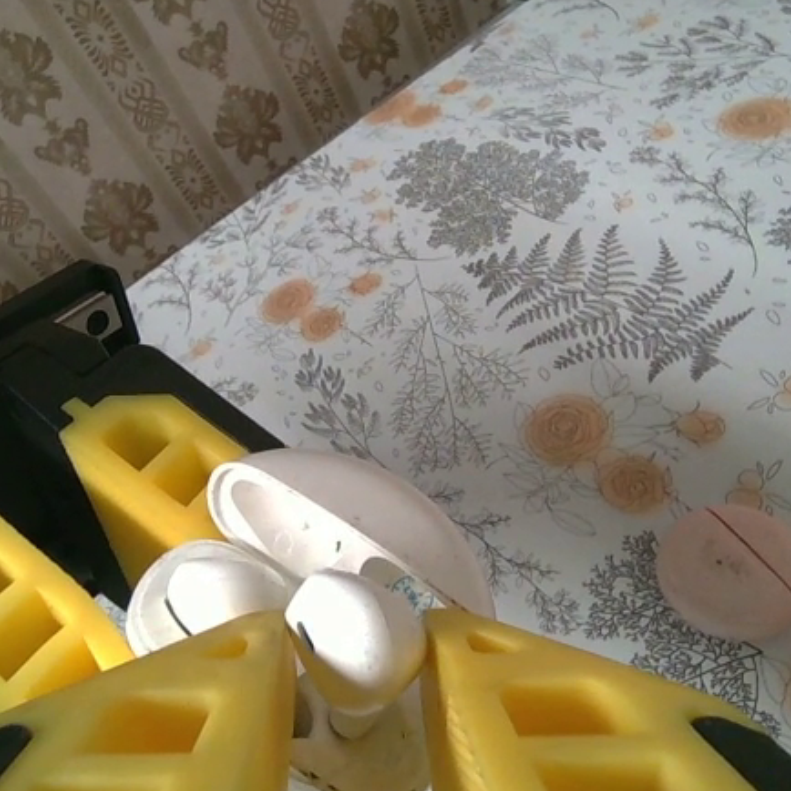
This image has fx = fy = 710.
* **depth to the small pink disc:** 24.7 centimeters
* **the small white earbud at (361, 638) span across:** 1.4 centimeters
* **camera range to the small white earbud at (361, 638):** 7.7 centimeters
